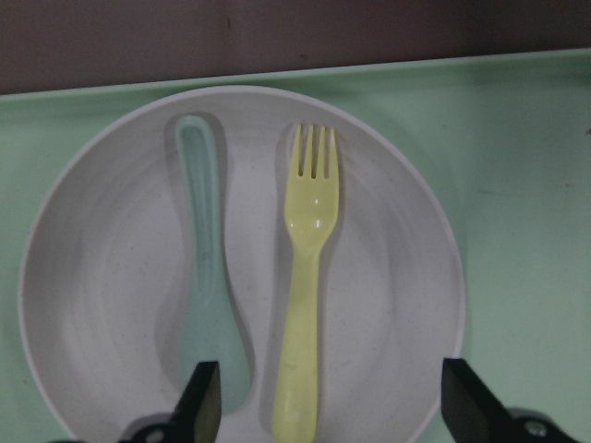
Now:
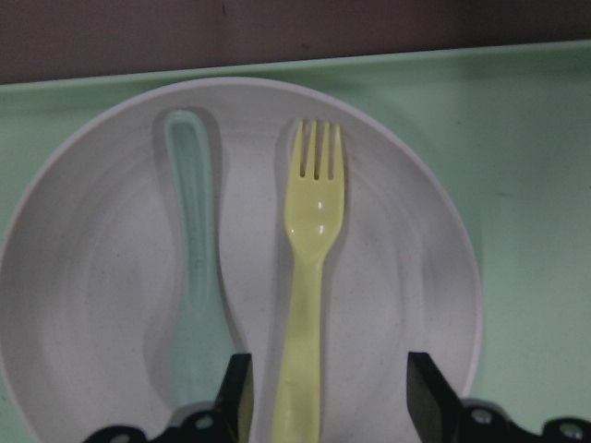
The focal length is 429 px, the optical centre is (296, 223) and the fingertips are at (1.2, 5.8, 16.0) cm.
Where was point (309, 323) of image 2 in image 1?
[307, 312]
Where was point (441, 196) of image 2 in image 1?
[427, 193]
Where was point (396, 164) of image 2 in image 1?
[386, 164]
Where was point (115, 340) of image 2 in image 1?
[129, 326]
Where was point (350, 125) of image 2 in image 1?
[344, 129]
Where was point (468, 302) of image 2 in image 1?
[453, 292]
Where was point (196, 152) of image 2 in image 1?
[204, 154]
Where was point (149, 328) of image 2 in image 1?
[160, 315]
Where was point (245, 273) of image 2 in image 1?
[248, 264]
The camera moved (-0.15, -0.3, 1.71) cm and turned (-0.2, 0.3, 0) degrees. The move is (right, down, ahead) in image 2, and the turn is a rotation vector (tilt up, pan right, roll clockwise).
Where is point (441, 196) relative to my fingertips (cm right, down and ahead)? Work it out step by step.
Same point in image 1: (427, 193)
Lens distortion: small
With the camera's turn undone = (427, 193) rotated by (0.2, -0.3, 0) degrees = (425, 192)
Parallax in x = 425 − 441 = -16 px
Pixels from centre = 425 − 296 = 129 px
Depth = (focal length × move right − pixels from centre × move ahead) ÷ parallax = (429 × (-0.15) − 129 × 1.71) ÷ (-16) = (-64.35 − 220.59) ÷ (-16) = -284.94 ÷ (-16) = 17.8 cm
Right of the camera = (x − centre x) × depth ÷ focal length = (441 − 296) × 17.8 ÷ 429 = 6.0 cm
Down from the camera = (y − centre y) × depth ÷ focal length = (196 − 223) × 17.8 ÷ 429 = -1.1 cm
Offset = (right, down, depth) − fingertips = (6.0, -1.1, 17.8) − (1.2, 5.8, 16.0) = (4.8, -6.9, 1.8) cm
Between the fingers? no
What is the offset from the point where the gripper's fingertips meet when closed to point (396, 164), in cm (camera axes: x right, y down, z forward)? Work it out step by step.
Same point in image 1: (386, 164)
Lens distortion: small
With the camera's turn undone = (386, 164) rotated by (0.2, -0.3, 0) degrees = (384, 163)
Parallax in x = 384 − 396 = -12 px
Pixels from centre = 384 − 296 = 88 px
Depth = (focal length × move right − pixels from centre × move ahead) ÷ parallax = (429 × (-0.15) − 88 × 1.71) ÷ (-12) = (-64.35 − 150.48) ÷ (-12) = -214.83 ÷ (-12) = 17.9 cm
Right of the camera = (x − centre x) × depth ÷ focal length = (396 − 296) × 17.9 ÷ 429 = 4.2 cm
Down from the camera = (y − centre y) × depth ÷ focal length = (164 − 223) × 17.9 ÷ 429 = -2.5 cm
Offset = (right, down, depth) − fingertips = (4.2, -2.5, 17.9) − (1.2, 5.8, 16.0) = (3.0, -8.3, 1.9) cm
Between the fingers? no
